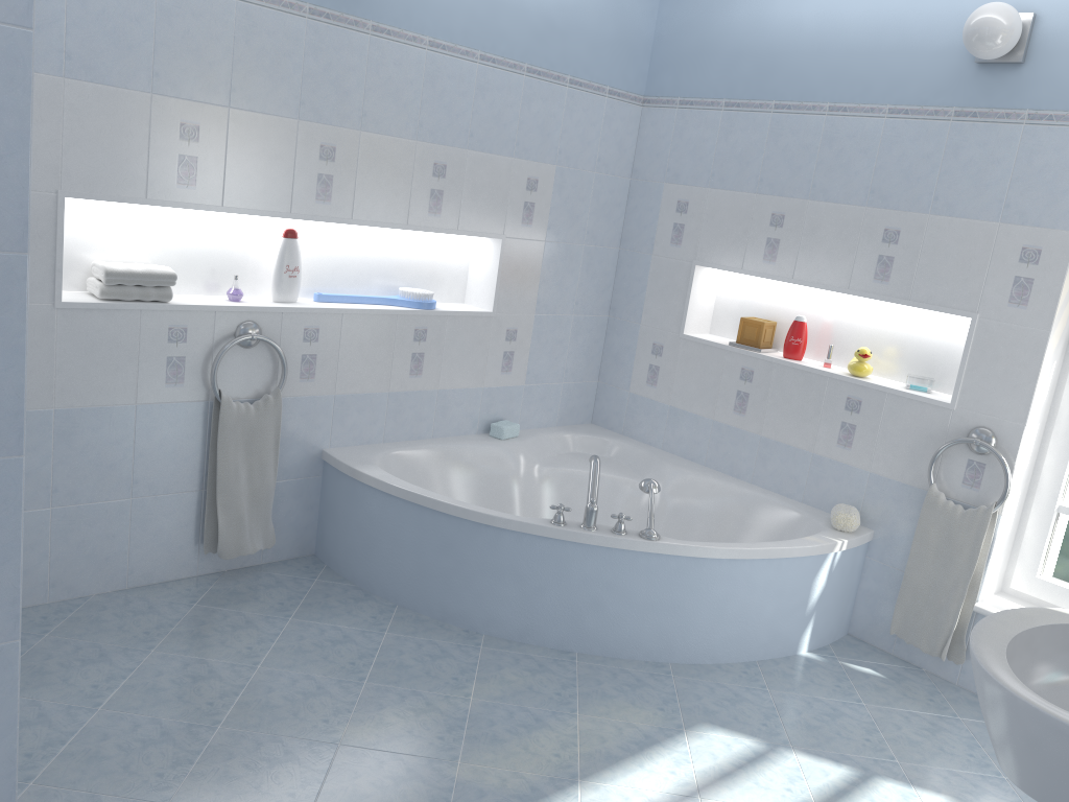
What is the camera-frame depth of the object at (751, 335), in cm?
408.2
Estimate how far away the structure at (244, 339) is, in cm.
330.5
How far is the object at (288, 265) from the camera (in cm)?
345.2
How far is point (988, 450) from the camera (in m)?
3.30
